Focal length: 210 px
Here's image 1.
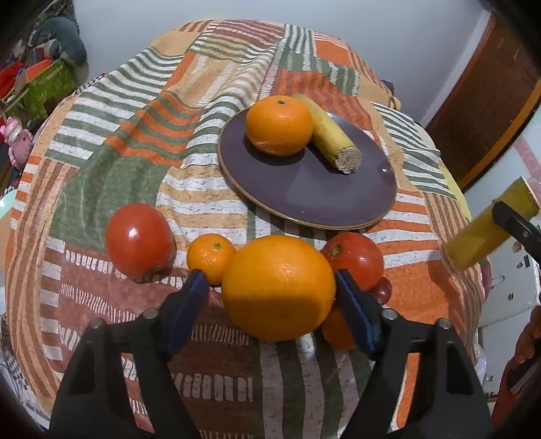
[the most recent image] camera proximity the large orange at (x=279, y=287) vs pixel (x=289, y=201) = The large orange at (x=279, y=287).
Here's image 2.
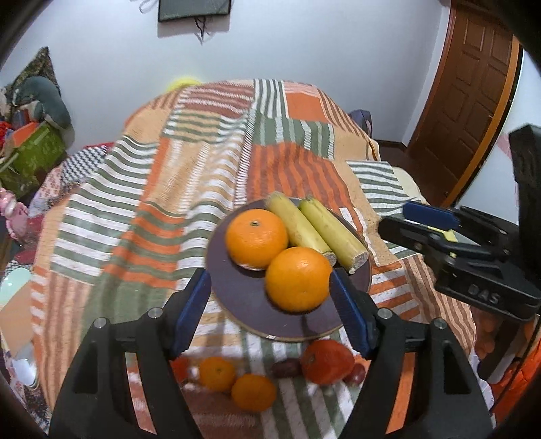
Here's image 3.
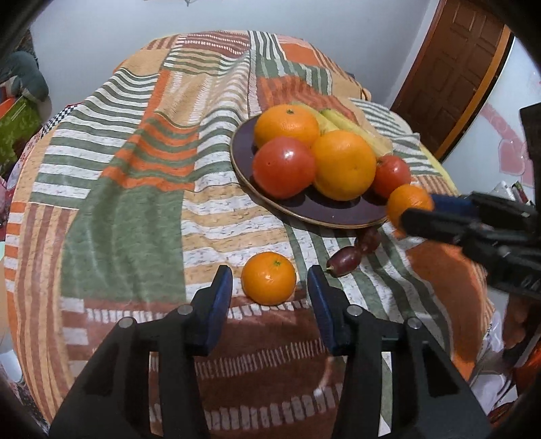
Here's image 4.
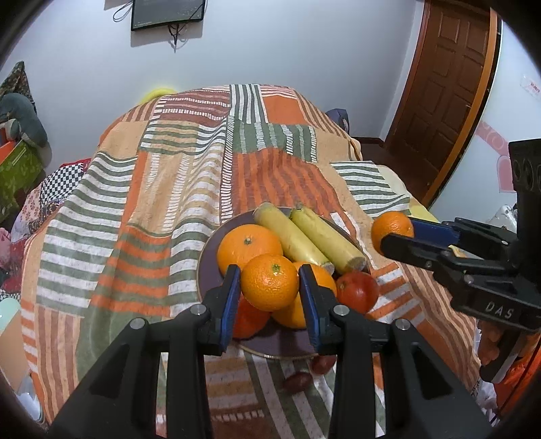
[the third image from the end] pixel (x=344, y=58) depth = 1086 mm.
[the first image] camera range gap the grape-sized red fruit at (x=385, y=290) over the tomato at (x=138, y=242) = 28 mm.
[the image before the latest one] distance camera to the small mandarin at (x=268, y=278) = 116 mm.
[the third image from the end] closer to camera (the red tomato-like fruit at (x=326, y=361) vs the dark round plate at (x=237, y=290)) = The red tomato-like fruit.
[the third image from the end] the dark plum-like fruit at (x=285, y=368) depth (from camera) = 149 mm.
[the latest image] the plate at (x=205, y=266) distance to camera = 211 mm.
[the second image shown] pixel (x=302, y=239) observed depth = 226 mm.
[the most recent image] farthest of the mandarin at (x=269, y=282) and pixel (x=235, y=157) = Pixel (x=235, y=157).
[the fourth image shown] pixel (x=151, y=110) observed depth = 389 mm.
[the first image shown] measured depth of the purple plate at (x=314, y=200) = 181 mm.
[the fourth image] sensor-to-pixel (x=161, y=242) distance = 242 mm.
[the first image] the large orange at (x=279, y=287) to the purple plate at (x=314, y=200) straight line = 108 mm.
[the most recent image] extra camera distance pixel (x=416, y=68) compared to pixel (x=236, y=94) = 686 mm.
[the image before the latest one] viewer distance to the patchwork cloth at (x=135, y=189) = 153 mm.
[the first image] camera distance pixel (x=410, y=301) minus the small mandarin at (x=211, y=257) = 20 mm.
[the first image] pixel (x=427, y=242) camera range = 182 mm.
